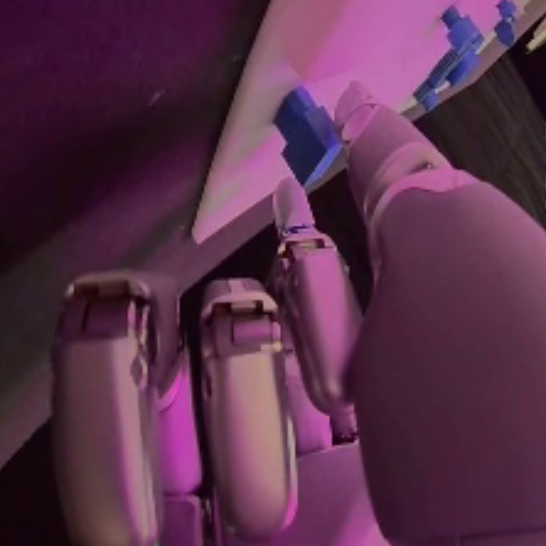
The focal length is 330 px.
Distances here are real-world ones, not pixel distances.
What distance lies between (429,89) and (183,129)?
0.761 ft

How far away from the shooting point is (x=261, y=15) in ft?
0.26

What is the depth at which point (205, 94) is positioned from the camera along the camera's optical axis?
94 mm

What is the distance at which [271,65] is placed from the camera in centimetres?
9.3

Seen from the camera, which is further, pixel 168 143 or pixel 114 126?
pixel 168 143

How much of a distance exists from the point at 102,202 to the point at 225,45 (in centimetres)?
5.3

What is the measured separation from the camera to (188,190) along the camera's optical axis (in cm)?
14.1

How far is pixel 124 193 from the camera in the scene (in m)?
0.10

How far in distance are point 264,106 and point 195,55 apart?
0.04 metres

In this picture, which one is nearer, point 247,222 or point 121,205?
point 121,205

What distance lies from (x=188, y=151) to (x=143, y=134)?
0.03 m

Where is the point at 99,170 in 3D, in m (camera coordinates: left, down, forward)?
(0.048, -0.021, 0.086)

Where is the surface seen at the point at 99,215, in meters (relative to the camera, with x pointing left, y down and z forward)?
(0.057, -0.014, 0.103)

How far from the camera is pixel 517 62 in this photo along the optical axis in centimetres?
176.0

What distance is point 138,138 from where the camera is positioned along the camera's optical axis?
0.290 ft

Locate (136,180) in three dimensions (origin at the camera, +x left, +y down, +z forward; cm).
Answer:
(4.5, -2.3, 10.5)

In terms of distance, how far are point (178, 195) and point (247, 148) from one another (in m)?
0.03

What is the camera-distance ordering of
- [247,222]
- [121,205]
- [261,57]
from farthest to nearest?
[247,222], [121,205], [261,57]

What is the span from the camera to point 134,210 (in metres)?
0.12

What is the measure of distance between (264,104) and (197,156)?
0.096 ft

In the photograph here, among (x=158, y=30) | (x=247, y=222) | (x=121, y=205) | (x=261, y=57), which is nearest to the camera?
(x=158, y=30)

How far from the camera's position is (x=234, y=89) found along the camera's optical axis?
10.2 cm
